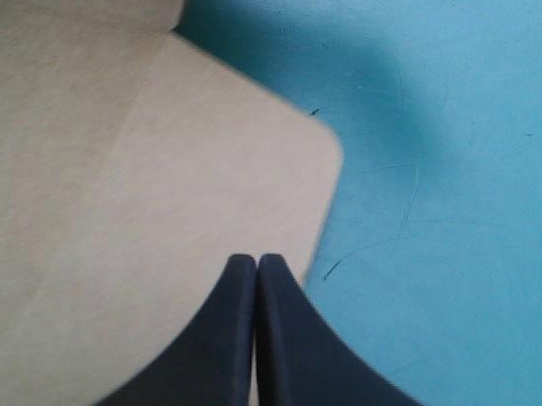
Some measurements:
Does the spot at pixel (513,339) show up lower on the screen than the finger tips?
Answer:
yes
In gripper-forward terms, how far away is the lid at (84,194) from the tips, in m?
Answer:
0.112 meters
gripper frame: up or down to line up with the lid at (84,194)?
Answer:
down
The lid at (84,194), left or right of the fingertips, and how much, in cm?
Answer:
8.1 centimeters to the left
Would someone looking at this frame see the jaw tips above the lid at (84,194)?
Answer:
no
